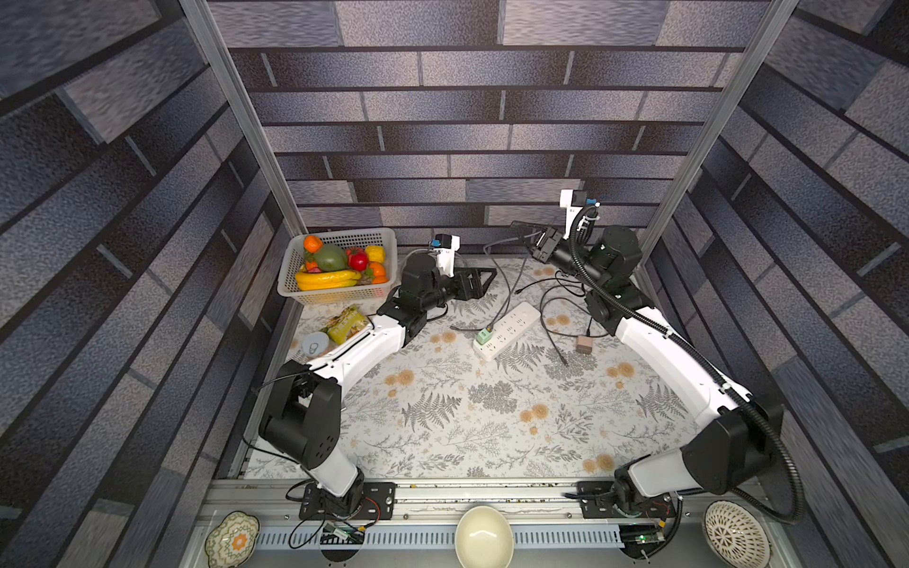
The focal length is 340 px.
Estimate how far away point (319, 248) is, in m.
1.11
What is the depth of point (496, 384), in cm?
93.1
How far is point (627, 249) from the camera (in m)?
0.54
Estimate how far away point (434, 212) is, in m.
1.13
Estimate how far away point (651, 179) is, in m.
1.05
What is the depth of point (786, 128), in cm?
71.0
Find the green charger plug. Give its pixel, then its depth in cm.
(483, 336), 94.1 cm
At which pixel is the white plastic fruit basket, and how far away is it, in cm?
(322, 266), 107.6 cm
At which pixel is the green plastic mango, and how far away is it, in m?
(330, 257), 1.097 m
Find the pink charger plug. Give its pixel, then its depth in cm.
(584, 343), 98.7 cm
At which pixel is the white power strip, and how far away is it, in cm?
(526, 314), 105.5 cm
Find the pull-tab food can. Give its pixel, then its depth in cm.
(315, 344), 94.0 cm
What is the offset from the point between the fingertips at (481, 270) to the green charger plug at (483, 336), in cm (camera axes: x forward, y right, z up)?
12.3, 1.2, -17.4
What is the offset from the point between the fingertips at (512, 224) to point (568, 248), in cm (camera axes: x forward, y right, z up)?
-5.6, 9.2, -5.4
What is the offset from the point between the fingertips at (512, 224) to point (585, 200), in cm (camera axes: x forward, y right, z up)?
-5.9, 12.1, 3.0
